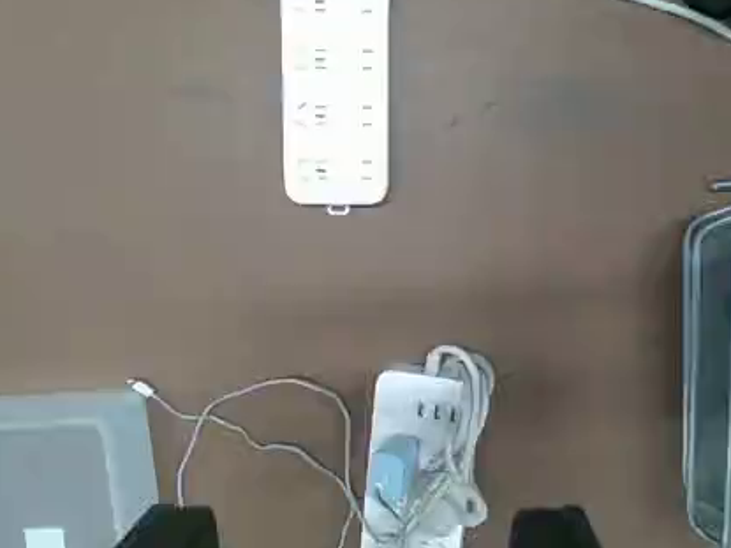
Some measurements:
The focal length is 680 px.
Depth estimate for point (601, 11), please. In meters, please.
About 0.533m from the camera.
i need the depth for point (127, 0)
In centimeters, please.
The camera is 54.8cm from point (127, 0).
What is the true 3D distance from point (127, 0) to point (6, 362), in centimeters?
About 31.7cm apart.
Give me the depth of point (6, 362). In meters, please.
Roughly 0.599m from the viewpoint.
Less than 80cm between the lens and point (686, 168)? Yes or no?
Yes.
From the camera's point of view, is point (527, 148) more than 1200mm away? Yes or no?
No.
